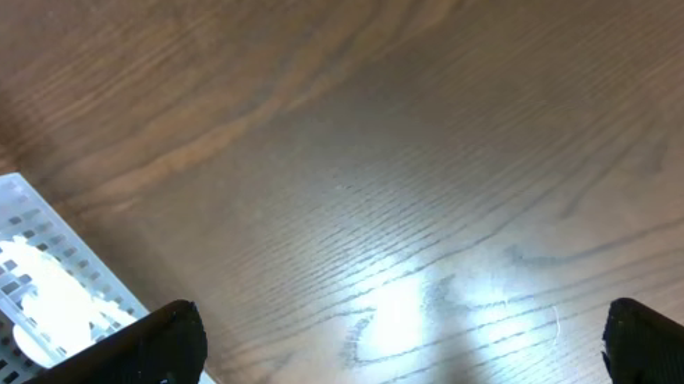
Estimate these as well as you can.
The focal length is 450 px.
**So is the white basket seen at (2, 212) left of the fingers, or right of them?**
Left

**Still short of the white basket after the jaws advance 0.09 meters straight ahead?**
Yep

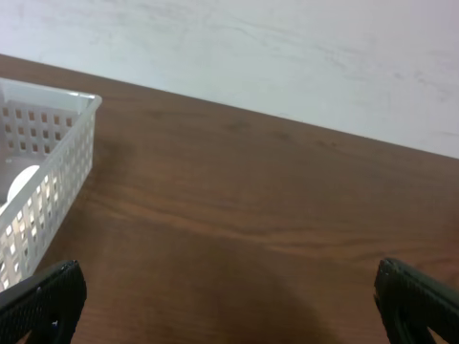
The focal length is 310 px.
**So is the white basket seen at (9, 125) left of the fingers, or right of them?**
Left

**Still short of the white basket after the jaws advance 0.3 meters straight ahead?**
Nope

